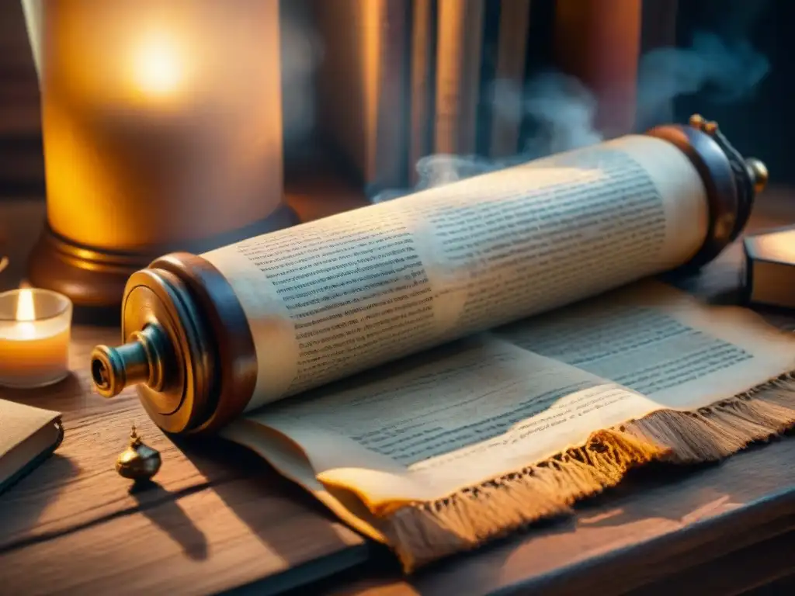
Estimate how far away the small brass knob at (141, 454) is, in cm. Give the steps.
Opposite edges: (136, 428), (116, 471)
Real size ≈ 3.3 cm
Apparent size = √((136 - 116)² + (471 - 428)²) = 47 px
Focal length ≈ 1040 px
Distance from the camera = focal length · real size / apparent size = 1040 · 3.3 / 47 = 73.0 cm
